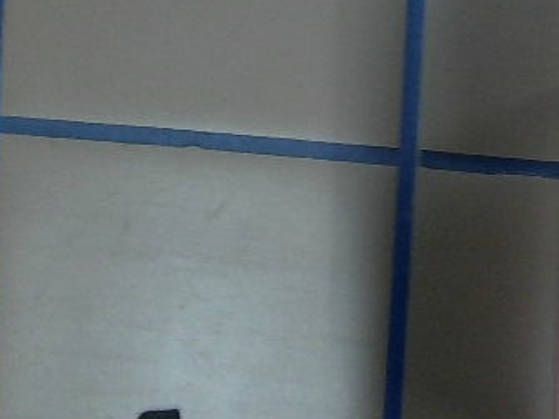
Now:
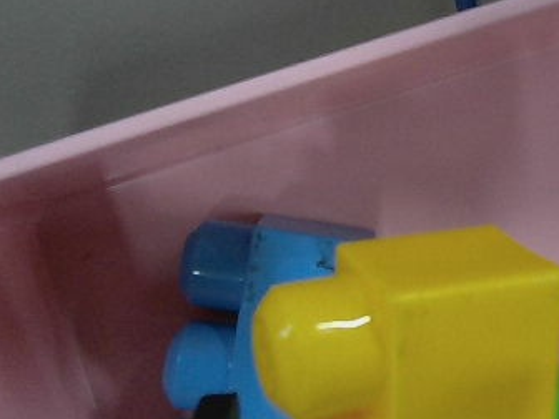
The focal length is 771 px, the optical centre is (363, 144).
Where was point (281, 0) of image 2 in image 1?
out of view
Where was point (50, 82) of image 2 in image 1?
out of view
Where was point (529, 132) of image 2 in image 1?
out of view
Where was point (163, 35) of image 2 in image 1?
out of view
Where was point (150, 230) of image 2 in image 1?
out of view
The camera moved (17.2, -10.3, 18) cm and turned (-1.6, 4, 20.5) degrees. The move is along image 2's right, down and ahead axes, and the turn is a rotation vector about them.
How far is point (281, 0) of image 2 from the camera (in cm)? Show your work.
Match in image 1: out of view, so can't triangulate
Depth by eye ≈ 25.9 cm
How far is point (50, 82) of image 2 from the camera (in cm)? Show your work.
Match in image 1: out of view, so can't triangulate
Depth by eye ≈ 25.6 cm
